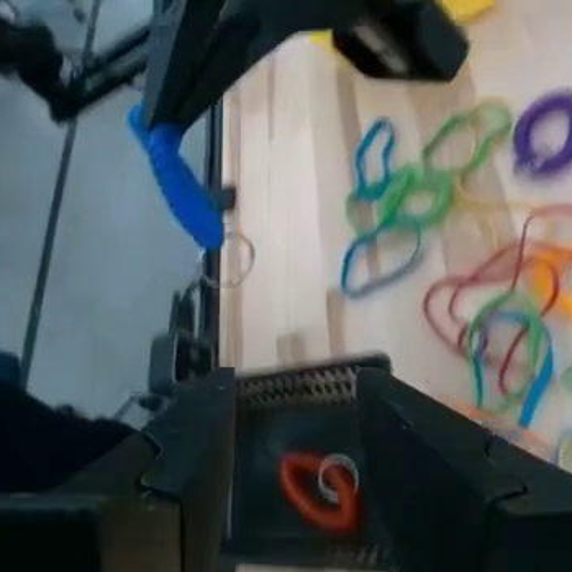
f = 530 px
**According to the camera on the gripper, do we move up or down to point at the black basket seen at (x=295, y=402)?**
Down.

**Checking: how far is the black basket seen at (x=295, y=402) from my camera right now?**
36.4 cm.

